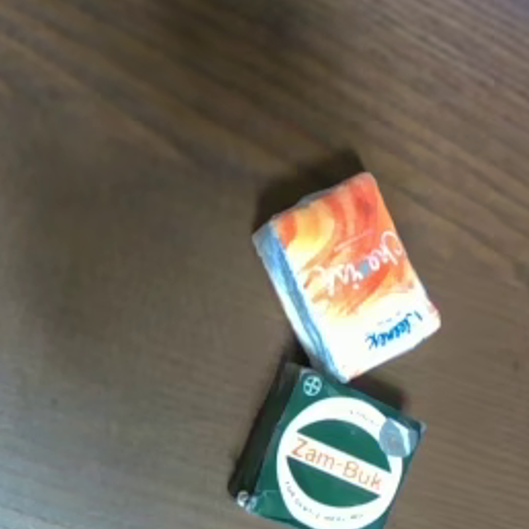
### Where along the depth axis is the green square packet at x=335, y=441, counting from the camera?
27.0 centimetres

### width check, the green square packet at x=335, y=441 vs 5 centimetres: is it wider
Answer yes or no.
Yes

